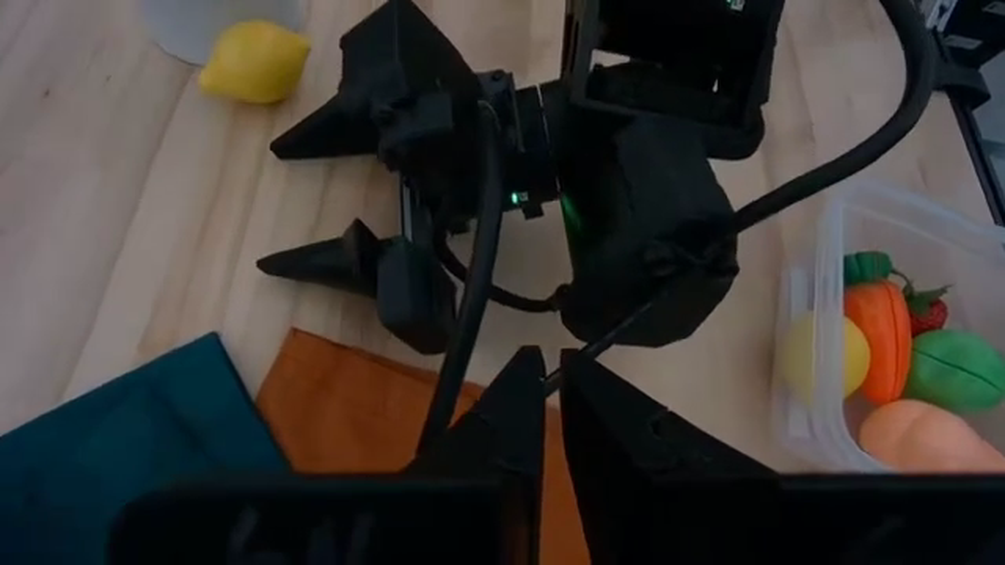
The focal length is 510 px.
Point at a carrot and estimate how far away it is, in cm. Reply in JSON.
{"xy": [877, 313], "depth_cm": 29.0}
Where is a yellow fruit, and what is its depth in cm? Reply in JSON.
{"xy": [253, 69], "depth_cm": 28.3}
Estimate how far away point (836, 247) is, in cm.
27.6
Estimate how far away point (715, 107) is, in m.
0.185
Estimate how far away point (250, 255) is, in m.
0.274
